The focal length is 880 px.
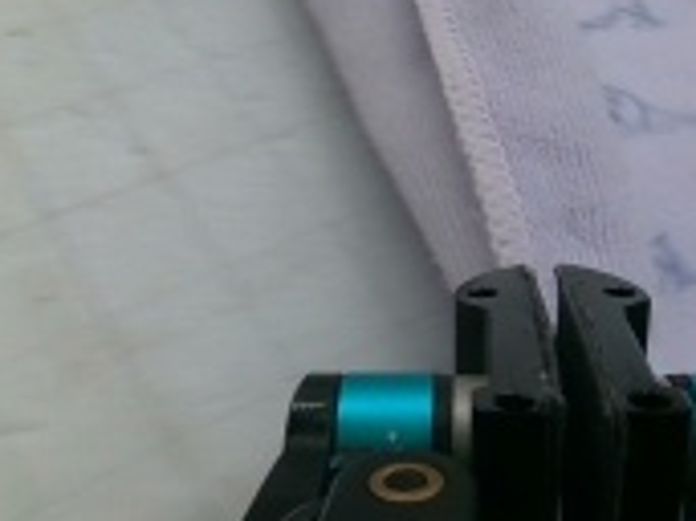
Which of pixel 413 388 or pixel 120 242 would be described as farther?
pixel 120 242

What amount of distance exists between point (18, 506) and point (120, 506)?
1.3cm

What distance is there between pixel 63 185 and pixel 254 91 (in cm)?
3.9

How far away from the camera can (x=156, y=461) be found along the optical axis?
0.405ft

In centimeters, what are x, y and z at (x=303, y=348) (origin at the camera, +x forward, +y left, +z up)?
(13.6, 0.6, -1.3)

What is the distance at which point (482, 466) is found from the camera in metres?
0.08

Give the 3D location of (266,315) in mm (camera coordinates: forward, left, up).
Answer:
(139, 12, -9)

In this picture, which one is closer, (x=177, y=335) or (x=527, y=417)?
(x=527, y=417)

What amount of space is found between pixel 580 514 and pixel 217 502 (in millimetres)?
54

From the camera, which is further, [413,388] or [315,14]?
[315,14]

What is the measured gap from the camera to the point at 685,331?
0.13 metres

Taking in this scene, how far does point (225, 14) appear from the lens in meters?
0.19

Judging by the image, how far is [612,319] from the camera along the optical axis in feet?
0.29

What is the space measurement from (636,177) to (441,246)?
0.139 feet

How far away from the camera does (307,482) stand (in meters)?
0.08

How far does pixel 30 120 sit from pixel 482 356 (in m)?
0.10

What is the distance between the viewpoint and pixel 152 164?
15.8 centimetres

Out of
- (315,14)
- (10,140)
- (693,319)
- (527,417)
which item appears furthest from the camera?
(315,14)

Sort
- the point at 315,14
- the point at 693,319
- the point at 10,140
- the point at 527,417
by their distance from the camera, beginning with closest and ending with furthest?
the point at 527,417 → the point at 693,319 → the point at 10,140 → the point at 315,14

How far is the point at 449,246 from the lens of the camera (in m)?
0.13

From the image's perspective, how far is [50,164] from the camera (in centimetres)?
15.8

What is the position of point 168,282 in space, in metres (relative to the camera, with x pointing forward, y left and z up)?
(0.143, 0.028, -0.004)

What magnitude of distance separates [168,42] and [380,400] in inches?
4.61
